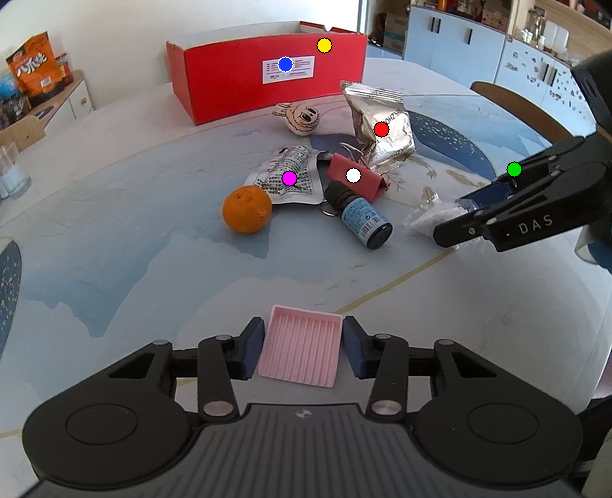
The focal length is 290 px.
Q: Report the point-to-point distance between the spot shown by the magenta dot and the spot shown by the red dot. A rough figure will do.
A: Taking depth into account, the spot shown by the magenta dot and the spot shown by the red dot are 11 cm apart.
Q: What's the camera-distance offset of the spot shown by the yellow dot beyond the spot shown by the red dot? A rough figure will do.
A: The depth of the spot shown by the yellow dot exceeds that of the spot shown by the red dot by 7 cm.
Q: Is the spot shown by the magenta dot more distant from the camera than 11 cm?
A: yes
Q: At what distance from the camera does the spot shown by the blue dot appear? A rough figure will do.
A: From where the picture was taken, the spot shown by the blue dot is about 32 cm away.
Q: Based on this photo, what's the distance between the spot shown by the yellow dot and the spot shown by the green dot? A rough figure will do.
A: As the crow flies, the spot shown by the yellow dot to the spot shown by the green dot is 30 cm.
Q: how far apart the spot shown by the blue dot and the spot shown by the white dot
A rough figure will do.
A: Straight-line distance, the spot shown by the blue dot to the spot shown by the white dot: 22 cm.
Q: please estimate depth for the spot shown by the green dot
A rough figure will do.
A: The z-distance from the camera to the spot shown by the green dot is 19 cm.
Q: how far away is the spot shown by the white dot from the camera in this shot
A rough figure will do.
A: The estimated depth of the spot shown by the white dot from the camera is 23 cm.
